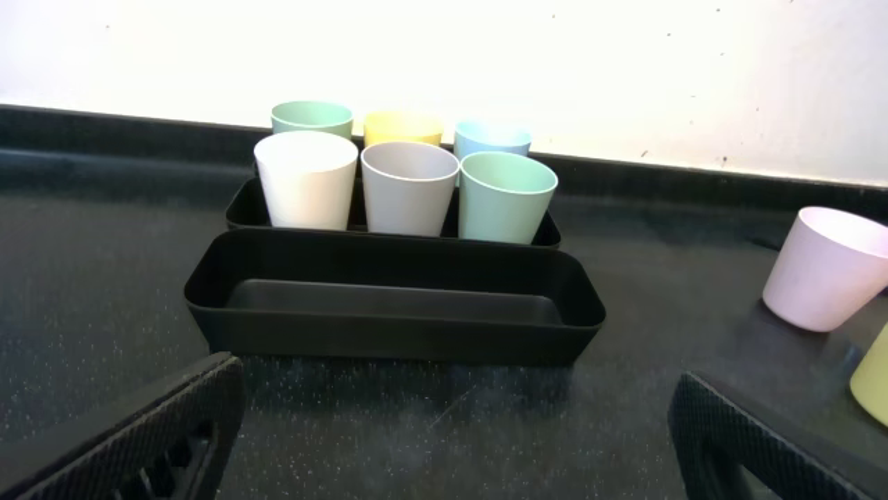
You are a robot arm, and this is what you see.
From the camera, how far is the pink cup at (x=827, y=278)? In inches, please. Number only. 13.4
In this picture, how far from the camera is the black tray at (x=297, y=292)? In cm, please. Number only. 33.3
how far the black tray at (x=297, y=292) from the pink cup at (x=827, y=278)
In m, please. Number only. 0.402
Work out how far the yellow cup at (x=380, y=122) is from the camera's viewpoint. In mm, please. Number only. 424
